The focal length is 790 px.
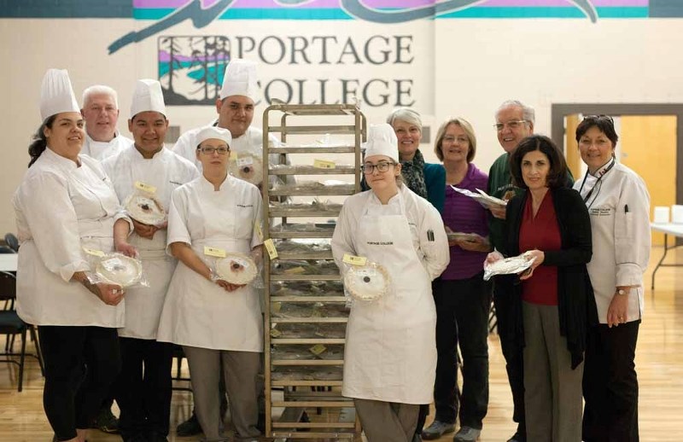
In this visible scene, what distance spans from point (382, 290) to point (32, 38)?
866 cm

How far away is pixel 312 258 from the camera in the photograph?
153 inches

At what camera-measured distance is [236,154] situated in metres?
4.35

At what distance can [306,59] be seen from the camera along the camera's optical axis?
34.3 ft

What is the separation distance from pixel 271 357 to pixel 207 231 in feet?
2.39

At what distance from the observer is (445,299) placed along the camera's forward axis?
405cm

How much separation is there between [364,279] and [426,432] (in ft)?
4.11

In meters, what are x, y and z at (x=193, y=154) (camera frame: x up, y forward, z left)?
(0.38, 4.46, 0.83)

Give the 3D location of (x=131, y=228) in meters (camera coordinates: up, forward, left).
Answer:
(-0.03, 3.81, 1.01)

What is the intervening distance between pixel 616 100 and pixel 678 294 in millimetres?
2968

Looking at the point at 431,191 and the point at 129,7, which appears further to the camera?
the point at 129,7

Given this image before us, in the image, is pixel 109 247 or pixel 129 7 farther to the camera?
pixel 129 7

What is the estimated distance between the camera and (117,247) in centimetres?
370

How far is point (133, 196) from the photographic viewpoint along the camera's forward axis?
3.85 m

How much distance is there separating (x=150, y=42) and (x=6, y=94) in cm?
203

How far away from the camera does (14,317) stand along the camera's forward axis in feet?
17.1

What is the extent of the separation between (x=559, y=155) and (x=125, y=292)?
2149 mm

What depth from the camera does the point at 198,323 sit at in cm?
384

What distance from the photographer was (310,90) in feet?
34.3

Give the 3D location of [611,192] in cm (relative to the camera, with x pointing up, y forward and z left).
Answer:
(12, 342, -117)

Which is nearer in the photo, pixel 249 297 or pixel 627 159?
pixel 249 297
